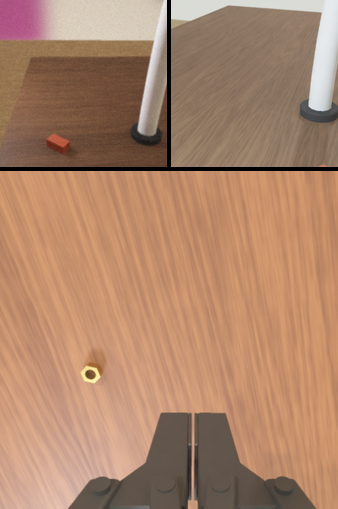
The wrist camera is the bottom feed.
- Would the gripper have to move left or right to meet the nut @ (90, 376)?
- left
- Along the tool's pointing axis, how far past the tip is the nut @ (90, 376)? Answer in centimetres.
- 13.3 cm
